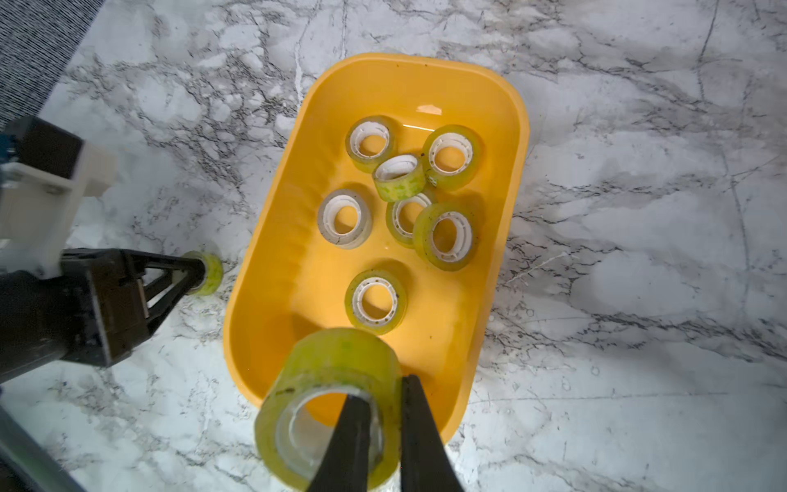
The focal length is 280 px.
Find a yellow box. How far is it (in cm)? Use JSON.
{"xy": [296, 275], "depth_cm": 24.7}
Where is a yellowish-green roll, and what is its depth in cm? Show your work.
Location: (452, 135)
Endpoints: (422, 148), (478, 165)
Apparent span = sqrt((478 - 422)^2 + (165 - 148)^2) = 59 px
Physical span: about 4.8 cm
Depth = focal length * physical span / apparent span = 280 * 4.8 / 59 = 22.8 cm
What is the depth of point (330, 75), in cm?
21.5
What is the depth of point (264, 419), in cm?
8.4
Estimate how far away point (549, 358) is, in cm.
20.5
